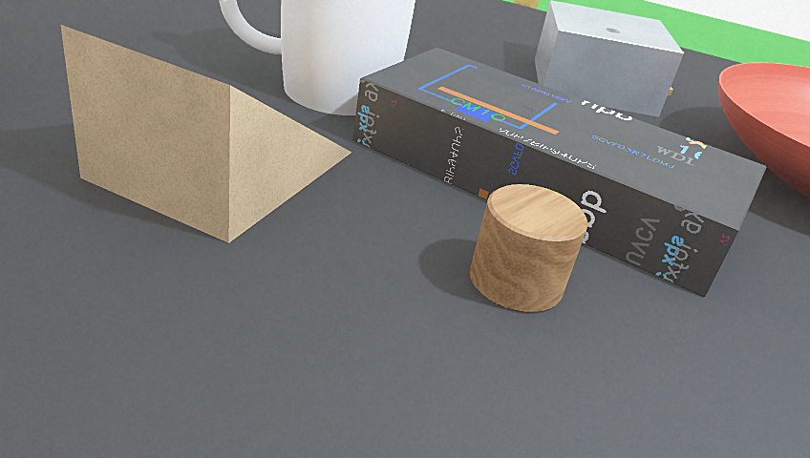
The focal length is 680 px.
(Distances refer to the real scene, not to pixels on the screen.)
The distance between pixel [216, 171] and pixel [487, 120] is 133 mm.
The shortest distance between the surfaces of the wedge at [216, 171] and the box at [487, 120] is 11 mm.
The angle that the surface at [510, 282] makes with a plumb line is 0°.
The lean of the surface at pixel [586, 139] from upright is 90°.
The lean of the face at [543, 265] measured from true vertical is 0°.
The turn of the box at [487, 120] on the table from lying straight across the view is 33°.
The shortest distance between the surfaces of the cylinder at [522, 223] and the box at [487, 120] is 30 mm.
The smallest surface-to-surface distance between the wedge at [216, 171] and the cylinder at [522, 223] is 89 mm.
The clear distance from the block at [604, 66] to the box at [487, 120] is 79 mm.
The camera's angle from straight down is 57°.
